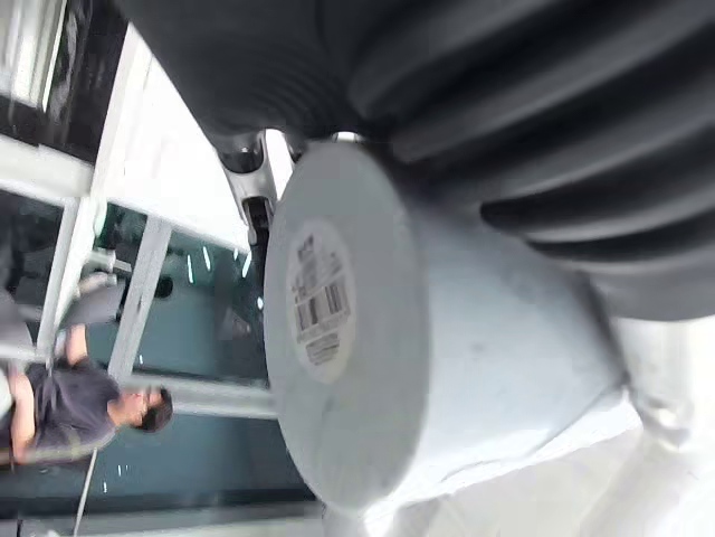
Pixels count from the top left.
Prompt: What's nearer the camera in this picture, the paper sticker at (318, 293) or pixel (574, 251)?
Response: Should be pixel (574, 251).

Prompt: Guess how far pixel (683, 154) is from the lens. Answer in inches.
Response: Depth: 1.7 inches.

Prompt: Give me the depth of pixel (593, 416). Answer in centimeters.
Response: I'd say 7.2 centimeters.

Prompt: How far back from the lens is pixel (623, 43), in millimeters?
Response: 39 millimeters or so.

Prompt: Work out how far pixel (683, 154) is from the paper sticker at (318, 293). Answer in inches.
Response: Best guess: 2.7 inches.

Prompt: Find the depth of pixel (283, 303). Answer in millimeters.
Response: The camera is 100 millimeters from pixel (283, 303).

